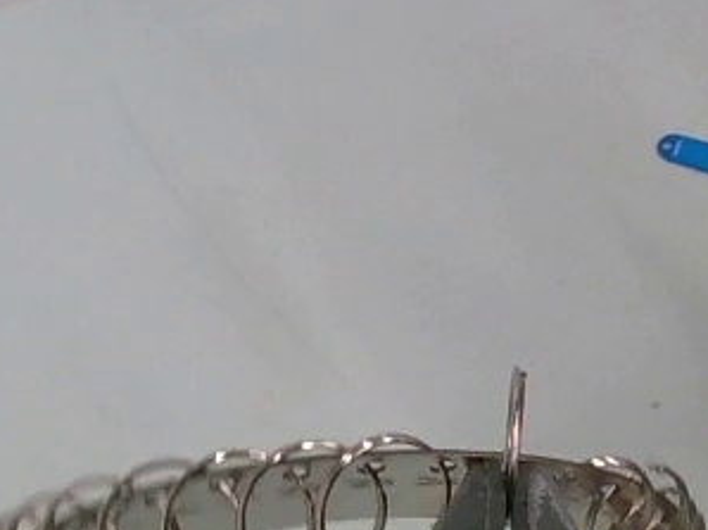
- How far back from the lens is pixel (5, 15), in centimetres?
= 65.4
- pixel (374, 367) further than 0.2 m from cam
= Yes
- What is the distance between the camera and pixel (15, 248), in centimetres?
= 54.3
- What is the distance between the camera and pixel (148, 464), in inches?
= 18.0
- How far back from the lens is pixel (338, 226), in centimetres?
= 53.7
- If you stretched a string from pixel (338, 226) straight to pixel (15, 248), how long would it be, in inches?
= 6.8
